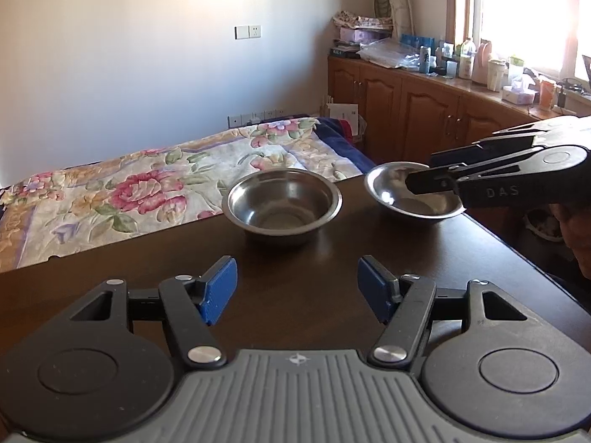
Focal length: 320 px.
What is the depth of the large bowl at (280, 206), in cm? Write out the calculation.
True span ≈ 12.6 cm
Edges: (224, 199), (337, 212)
Apparent span = sqrt((337 - 224)^2 + (212 - 199)^2) = 114 px
Depth = focal length * true span / apparent span = 320 * 12.6 / 114 = 35.4 cm
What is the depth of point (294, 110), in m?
2.205
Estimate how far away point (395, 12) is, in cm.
173.4
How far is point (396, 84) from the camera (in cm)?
158.9
